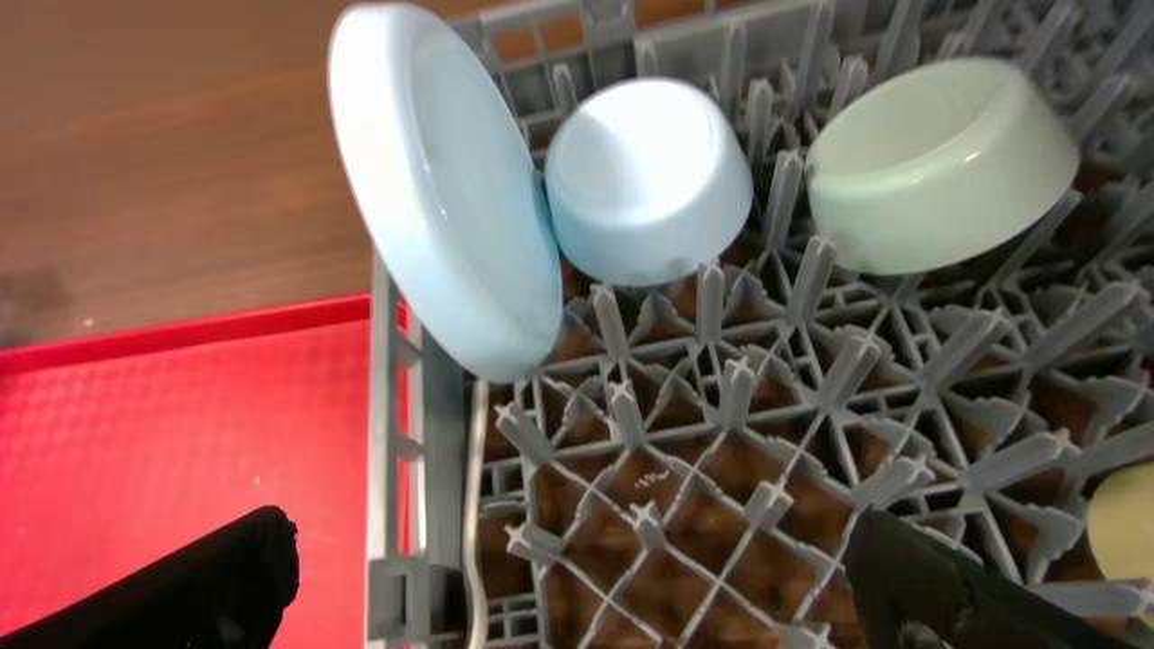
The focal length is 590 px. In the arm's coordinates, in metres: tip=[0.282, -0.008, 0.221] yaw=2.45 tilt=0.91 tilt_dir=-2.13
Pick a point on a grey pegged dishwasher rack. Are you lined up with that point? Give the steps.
Grey pegged dishwasher rack: pixel (722, 453)
Spot straight below the gripper: (646, 594)
Error right in the image ≈ 0.045 m
Error up in the image ≈ 0.071 m
Image right, in the arm's axes = (cos(yaw), sin(yaw)) = (cos(2.45), sin(2.45)) = (-0.770, 0.638)
Image up, in the arm's axes = (-sin(yaw), cos(yaw)) = (-0.638, -0.770)
Move = error right · image right + error up · image up = 0.045 · (-0.770, 0.638) + 0.071 · (-0.638, -0.770) = (-0.080, -0.026) m
New position = tip + move = (0.282, -0.008) + (-0.080, -0.026) = (0.202, -0.034) m
Distance to move = √((-0.080)² + (-0.026)²) = 0.084 m
Lined up (within 0.02 m)? 0.084 ≥ 0.02, so no
